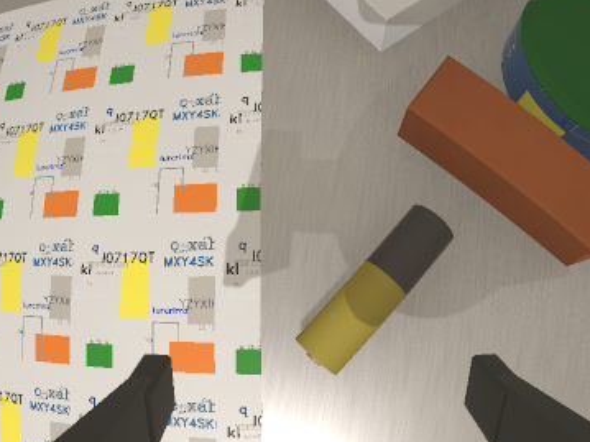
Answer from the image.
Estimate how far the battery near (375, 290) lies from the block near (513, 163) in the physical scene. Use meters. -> 0.072 meters
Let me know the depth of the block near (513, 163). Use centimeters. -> 16.5 centimeters.
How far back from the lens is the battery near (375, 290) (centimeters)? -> Approximately 16.6 centimeters.
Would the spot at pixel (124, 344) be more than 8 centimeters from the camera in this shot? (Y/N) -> Y
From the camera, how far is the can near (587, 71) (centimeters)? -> Depth: 16.6 centimeters.
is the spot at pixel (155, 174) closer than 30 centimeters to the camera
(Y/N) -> Y
